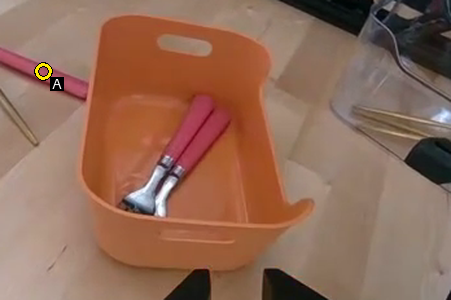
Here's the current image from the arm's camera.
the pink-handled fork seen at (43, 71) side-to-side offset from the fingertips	left 6 inches
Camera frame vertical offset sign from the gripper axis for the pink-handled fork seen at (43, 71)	up
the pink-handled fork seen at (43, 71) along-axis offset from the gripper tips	12 inches
